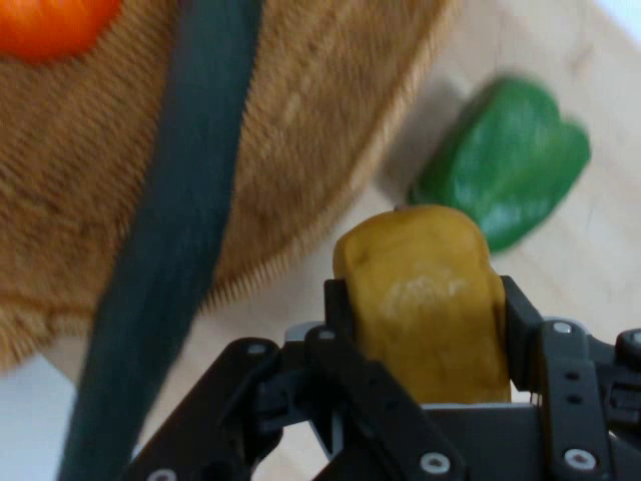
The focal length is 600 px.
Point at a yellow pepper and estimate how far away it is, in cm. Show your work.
Location: (427, 300)
Opposite edges: (353, 310), (505, 301)
Size in pixels = √((505 - 353)² + (310 - 301)²) = 152 px
True size ≈ 4.3 cm
Distance = focal length × true size / size in pixels = 600 × 4.3 / 152 = 17.0 cm
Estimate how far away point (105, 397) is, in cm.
19.1
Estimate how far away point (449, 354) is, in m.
0.168
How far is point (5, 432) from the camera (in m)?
0.295
